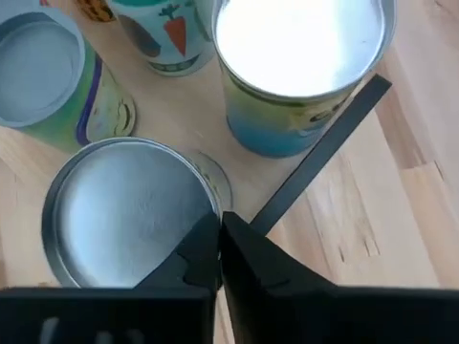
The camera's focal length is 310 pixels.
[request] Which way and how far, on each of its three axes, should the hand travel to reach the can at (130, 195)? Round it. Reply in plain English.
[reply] To get to the can at (130, 195): 3 cm to the left, 1 cm up and 1 cm forward.
